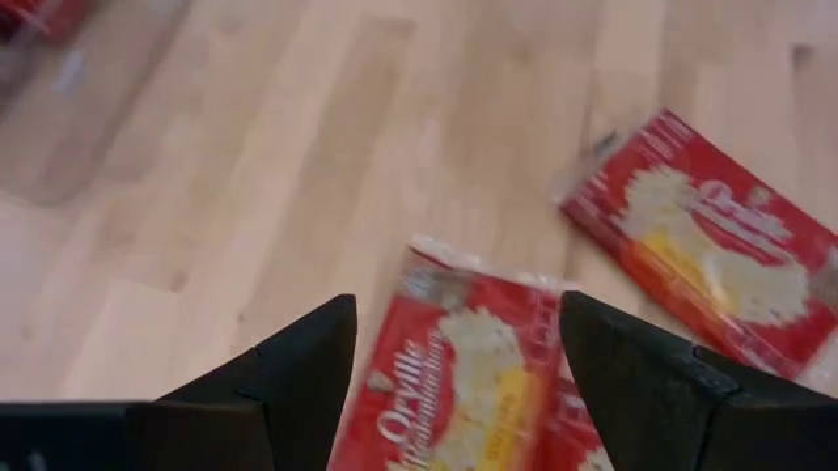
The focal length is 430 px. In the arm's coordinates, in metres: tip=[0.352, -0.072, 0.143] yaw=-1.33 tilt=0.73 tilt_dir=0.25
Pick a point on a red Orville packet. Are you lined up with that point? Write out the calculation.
Red Orville packet: at (720, 247)
Spot straight below the gripper: (443, 364)
Gap right in the picture ≈ 0.165 m
Gap up in the picture ≈ 0.065 m
Picture right, in the arm's axes = (cos(yaw), sin(yaw)) = (cos(-1.33), sin(-1.33)) = (0.238, -0.971)
Picture up, in the arm's axes = (-sin(yaw), cos(yaw)) = (0.971, 0.238)
Move = gap right × picture right + gap up × picture up = 0.165 × (0.238, -0.971) + 0.065 × (0.971, 0.238) = (0.102, -0.145) m
New position = tip + move = (0.352, -0.072) + (0.102, -0.145) = (0.454, -0.217) m
Distance to move = √(0.102² + (-0.145)²) = 0.177 m
Lined up (within 0.02 m)? 0.177 ≥ 0.02, so no
